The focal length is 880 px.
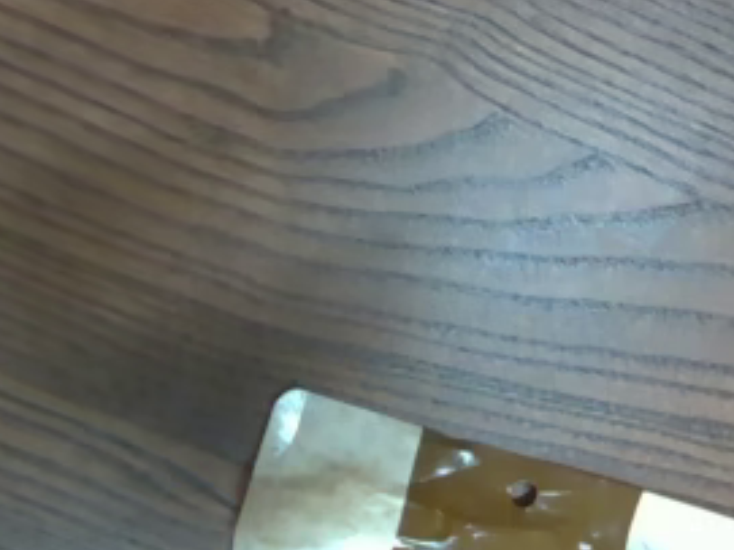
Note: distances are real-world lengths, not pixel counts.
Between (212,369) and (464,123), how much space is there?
0.329 ft

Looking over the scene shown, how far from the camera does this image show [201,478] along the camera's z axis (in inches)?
10.04

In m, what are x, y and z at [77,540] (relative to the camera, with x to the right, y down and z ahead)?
(-0.086, 0.079, 0.254)

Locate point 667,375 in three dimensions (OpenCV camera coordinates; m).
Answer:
(0.089, 0.030, 0.262)

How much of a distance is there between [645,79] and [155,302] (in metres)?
0.15

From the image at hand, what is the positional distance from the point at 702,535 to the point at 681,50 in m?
0.14

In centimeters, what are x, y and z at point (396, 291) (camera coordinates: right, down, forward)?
(0.8, 0.5, 25.4)

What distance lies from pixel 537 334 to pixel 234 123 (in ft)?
0.35

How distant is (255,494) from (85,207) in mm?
94

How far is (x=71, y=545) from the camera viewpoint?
0.835ft

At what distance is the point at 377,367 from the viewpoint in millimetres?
256

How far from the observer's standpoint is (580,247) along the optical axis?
0.26m

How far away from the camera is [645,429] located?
0.864ft

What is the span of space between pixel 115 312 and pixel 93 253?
0.058 feet

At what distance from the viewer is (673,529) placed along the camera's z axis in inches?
10.36

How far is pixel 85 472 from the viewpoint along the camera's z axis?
9.95 inches

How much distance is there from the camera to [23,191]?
0.24 meters

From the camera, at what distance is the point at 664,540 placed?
26.2 centimetres
